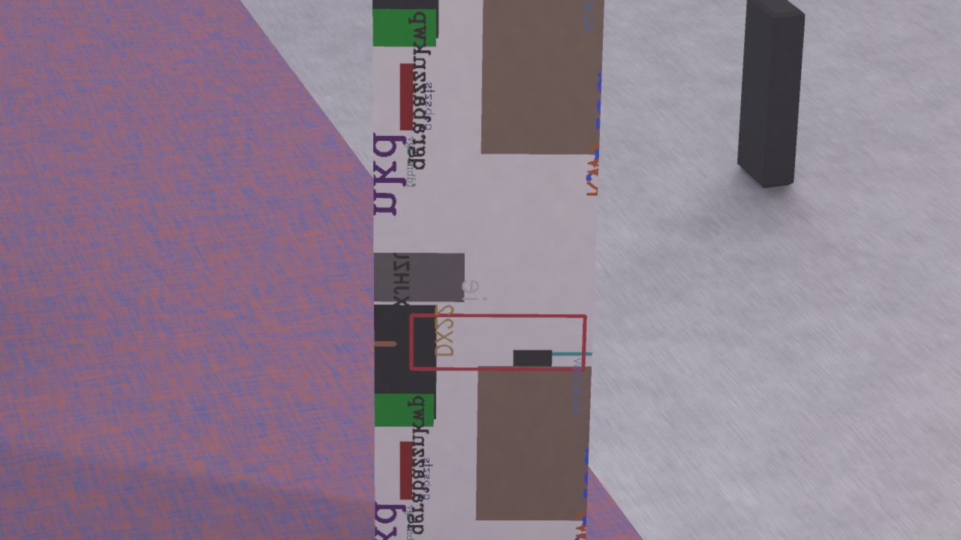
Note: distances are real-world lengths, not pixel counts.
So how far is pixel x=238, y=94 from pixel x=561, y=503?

Close to 61.6 cm.

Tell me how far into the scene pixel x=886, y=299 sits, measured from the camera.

That's 275.9 cm.

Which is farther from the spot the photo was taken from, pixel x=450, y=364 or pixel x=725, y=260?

I'd go with pixel x=725, y=260.

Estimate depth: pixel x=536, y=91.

Maybe 63.3 cm.

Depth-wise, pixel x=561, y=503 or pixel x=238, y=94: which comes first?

Closer: pixel x=561, y=503

